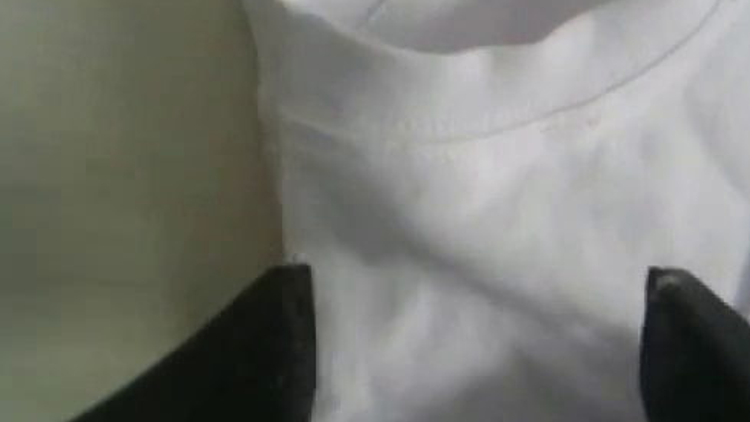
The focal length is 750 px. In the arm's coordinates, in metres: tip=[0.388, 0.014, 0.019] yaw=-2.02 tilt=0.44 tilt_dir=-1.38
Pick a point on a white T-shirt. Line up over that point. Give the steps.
White T-shirt: at (589, 36)
Spot straight below the gripper: (419, 259)
Error right in the picture ≈ 0.037 m
Error up in the picture ≈ 0.046 m
Picture right, in the arm's axes = (cos(yaw), sin(yaw)) = (cos(-2.02), sin(-2.02)) = (-0.434, -0.901)
Picture up, in the arm's axes = (-sin(yaw), cos(yaw)) = (0.901, -0.434)
Move = error right × picture right + error up × picture up = 0.037 × (-0.434, -0.901) + 0.046 × (0.901, -0.434) = (0.025, -0.053) m
Target = tip + move = (0.388, 0.014) + (0.025, -0.053) = (0.413, -0.039) m
Distance to move = √(0.025² + (-0.053)²) = 0.059 m
Lined up before moving (within 0.02 m)? 0.059 ≥ 0.02, so no
